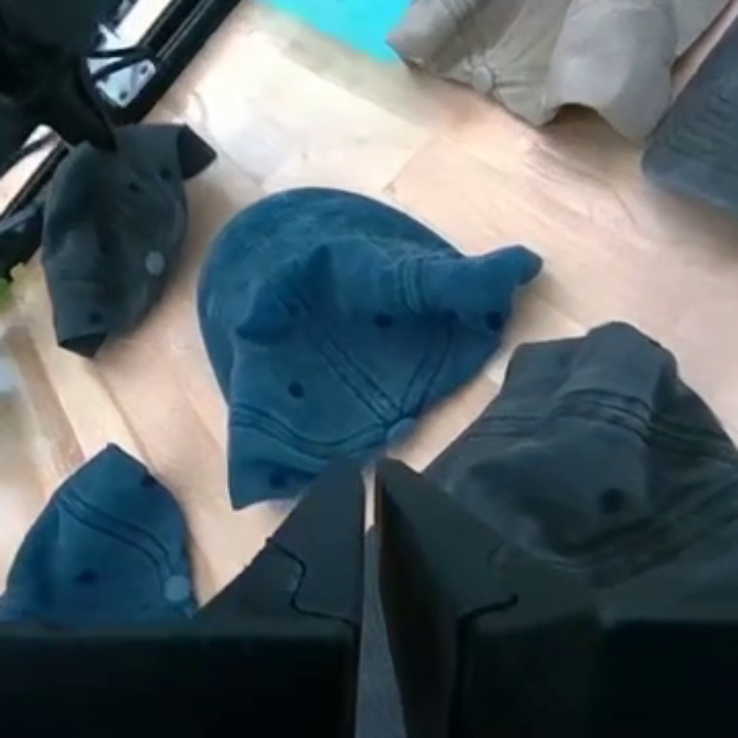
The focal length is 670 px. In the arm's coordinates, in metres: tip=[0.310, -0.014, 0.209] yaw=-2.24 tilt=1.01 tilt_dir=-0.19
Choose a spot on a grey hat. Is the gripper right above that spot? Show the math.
Grey hat: at (115, 197)
Where the gripper would land: (636, 625)
Error right in the image ≈ -0.279 m
Error up in the image ≈ 0.320 m
Image right, in the arm's axes = (cos(yaw), sin(yaw)) = (cos(-2.24), sin(-2.24)) = (-0.620, -0.784)
Image up, in the arm's axes = (-sin(yaw), cos(yaw)) = (0.784, -0.620)
Move = error right × image right + error up × image up = -0.279 × (-0.620, -0.784) + 0.320 × (0.784, -0.620) = (0.424, 0.020) m
New position = tip + move = (0.310, -0.014) + (0.424, 0.020) = (0.734, 0.006) m
Length of the move = √(0.424² + 0.020²) = 0.424 m
Lined up (within 0.02 m)? 0.424 ≥ 0.02, so no
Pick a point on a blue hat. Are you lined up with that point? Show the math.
Blue hat: at (353, 314)
Where the gripper would land: (636, 625)
Error right in the image ≈ -0.098 m
Error up in the image ≈ 0.163 m
Image right, in the arm's axes = (cos(yaw), sin(yaw)) = (cos(-2.24), sin(-2.24)) = (-0.620, -0.784)
Image up, in the arm's axes = (-sin(yaw), cos(yaw)) = (0.784, -0.620)
Move = error right × image right + error up × image up = -0.098 × (-0.620, -0.784) + 0.163 × (0.784, -0.620) = (0.189, -0.024) m
New position = tip + move = (0.310, -0.014) + (0.189, -0.024) = (0.499, -0.038) m
Length of the move = √(0.189² + (-0.024)²) = 0.191 m
Lined up (within 0.02 m)? 0.191 ≥ 0.02, so no
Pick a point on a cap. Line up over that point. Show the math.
Cap: at (562, 54)
Where the gripper would land: (636, 625)
Error right in the image ≈ 0.035 m (measured in the arm's xy plane; from this camera angle, the point appears left of the landing spot)
Error up in the image ≈ 0.259 m
Image right, in the arm's axes = (cos(yaw), sin(yaw)) = (cos(-2.24), sin(-2.24)) = (-0.620, -0.784)
Image up, in the arm's axes = (-sin(yaw), cos(yaw)) = (0.784, -0.620)
Move = error right × image right + error up × image up = 0.035 × (-0.620, -0.784) + 0.259 × (0.784, -0.620) = (0.181, -0.188) m
New position = tip + move = (0.310, -0.014) + (0.181, -0.188) = (0.491, -0.202) m
Length of the move = √(0.181² + (-0.188)²) = 0.261 m
Lined up already (within 0.02 m)? 0.261 ≥ 0.02, so no
